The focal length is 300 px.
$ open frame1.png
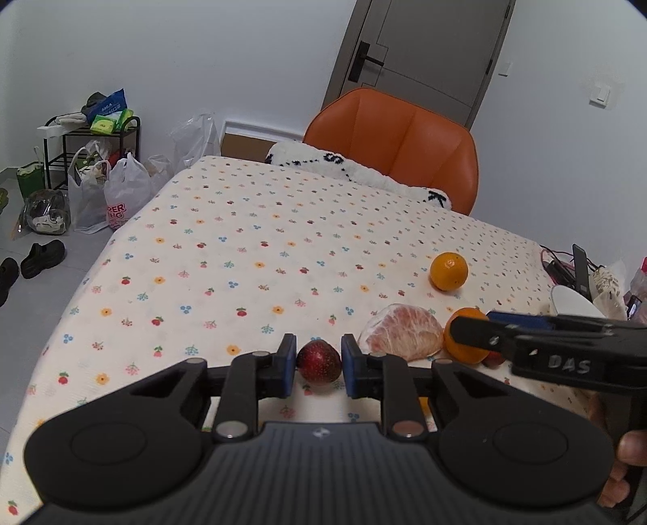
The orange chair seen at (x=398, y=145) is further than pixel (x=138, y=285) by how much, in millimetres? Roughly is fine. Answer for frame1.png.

584mm

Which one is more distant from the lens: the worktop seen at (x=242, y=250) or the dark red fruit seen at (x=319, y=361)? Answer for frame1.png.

The worktop

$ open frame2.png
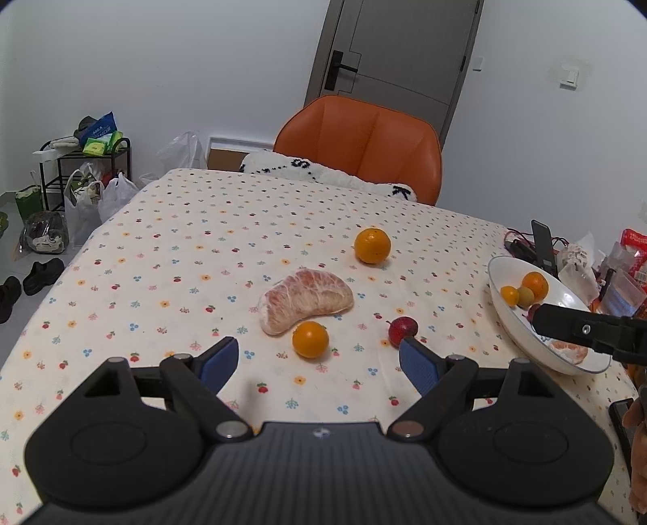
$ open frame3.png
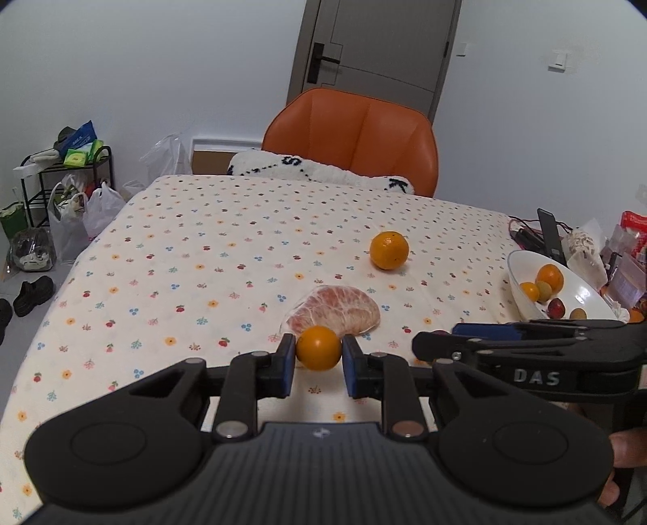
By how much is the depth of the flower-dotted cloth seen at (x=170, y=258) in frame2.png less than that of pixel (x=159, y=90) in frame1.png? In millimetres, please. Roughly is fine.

995mm

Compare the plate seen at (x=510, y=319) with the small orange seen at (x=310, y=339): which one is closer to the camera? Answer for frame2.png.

The small orange

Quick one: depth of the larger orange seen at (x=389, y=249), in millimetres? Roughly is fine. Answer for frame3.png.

284mm

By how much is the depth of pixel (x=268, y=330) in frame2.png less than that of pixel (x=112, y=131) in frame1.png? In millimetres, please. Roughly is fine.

950mm

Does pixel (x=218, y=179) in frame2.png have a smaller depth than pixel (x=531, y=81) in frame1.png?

Yes

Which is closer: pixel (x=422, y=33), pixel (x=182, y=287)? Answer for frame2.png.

Pixel (x=182, y=287)

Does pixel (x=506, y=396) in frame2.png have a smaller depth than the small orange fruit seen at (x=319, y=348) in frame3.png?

Yes

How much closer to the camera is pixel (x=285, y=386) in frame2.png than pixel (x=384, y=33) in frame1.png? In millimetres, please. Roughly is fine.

1000mm

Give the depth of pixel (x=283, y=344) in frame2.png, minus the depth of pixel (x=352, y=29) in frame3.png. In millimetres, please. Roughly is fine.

-1009mm

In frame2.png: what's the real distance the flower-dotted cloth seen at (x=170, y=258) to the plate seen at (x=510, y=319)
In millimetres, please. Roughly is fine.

329mm

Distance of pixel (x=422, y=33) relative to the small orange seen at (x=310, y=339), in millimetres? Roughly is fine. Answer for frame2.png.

1844mm

